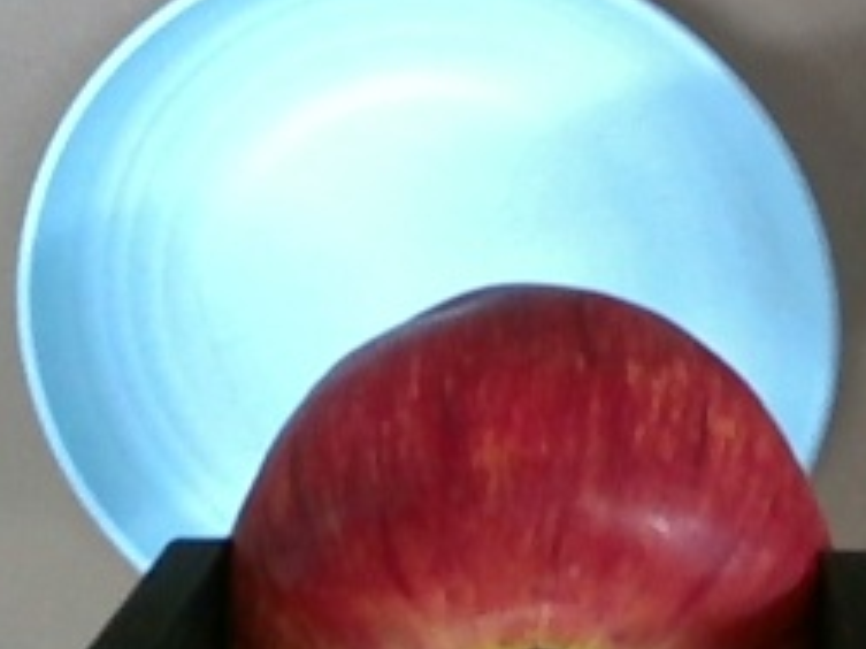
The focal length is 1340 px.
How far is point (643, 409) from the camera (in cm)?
14.4
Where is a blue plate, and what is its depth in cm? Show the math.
Location: (322, 198)
Opposite edges: (20, 283), (798, 168)
Size in the image = sqrt((798 - 20)**2 + (283 - 168)**2) = 786 px
Actual size ~ 19.3 cm
Depth = focal length * actual size / size in the image = 1340 * 19.3 / 786 = 32.9 cm
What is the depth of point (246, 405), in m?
0.354
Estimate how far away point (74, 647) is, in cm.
38.5
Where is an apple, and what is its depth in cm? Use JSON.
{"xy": [529, 602], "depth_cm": 13.5}
